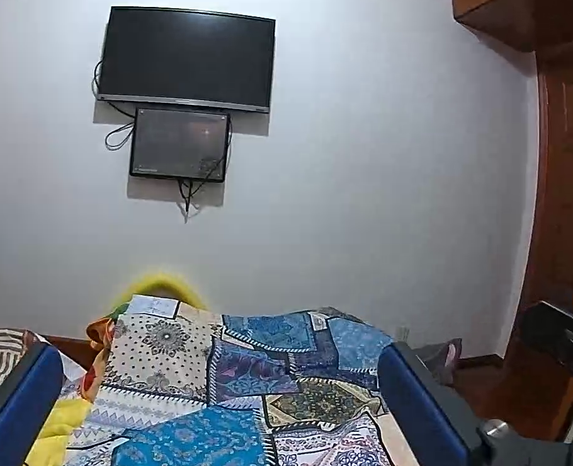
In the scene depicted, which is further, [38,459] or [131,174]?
[131,174]

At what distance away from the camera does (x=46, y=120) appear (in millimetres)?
1395

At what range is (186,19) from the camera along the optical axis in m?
1.434

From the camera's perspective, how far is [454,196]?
1953 millimetres

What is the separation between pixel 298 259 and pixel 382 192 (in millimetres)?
525

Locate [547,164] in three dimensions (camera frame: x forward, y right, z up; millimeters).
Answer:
(1917, 1592, 399)

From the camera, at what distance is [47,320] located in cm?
150.6

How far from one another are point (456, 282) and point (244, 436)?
1821 mm

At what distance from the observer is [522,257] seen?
212.4 centimetres

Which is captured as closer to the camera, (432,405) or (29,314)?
(432,405)

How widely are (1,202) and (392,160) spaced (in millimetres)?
1847

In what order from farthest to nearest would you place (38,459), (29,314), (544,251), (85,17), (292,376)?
(544,251) → (29,314) → (85,17) → (292,376) → (38,459)

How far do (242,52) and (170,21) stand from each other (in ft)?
1.111

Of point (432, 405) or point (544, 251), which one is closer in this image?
point (432, 405)

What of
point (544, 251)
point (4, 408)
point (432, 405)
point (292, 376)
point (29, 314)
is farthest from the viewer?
point (544, 251)

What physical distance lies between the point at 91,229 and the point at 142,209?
0.801 ft

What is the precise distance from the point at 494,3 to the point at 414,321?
1.742m

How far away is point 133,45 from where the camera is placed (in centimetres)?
139.1

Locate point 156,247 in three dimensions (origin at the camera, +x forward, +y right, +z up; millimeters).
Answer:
(1602, -557, -62)

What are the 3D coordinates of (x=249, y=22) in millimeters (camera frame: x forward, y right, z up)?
(1506, -129, 914)

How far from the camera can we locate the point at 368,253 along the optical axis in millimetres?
1859

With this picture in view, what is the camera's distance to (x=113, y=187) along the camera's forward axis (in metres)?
1.518

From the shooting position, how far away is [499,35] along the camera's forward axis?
1893 millimetres
